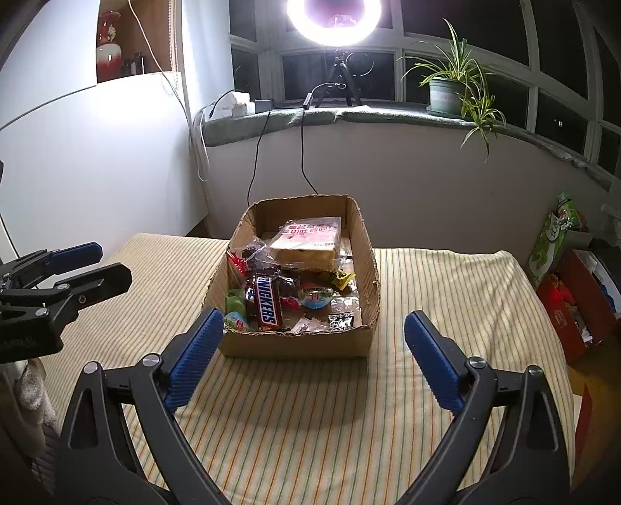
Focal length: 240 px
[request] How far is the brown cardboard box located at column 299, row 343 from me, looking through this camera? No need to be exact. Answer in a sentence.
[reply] The range from the camera to the brown cardboard box located at column 299, row 343 is 19 centimetres.
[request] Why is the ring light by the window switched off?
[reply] It isn't off; the ring light is glowing brightly.
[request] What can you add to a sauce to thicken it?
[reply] A cornstarch slurry
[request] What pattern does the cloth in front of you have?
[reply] It has thin stripes running along a pale, cream-coloured background.
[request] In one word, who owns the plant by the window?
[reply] Unknown
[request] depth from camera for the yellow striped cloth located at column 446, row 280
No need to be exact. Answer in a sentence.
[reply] The yellow striped cloth located at column 446, row 280 lies at roughly 30 centimetres from the camera.
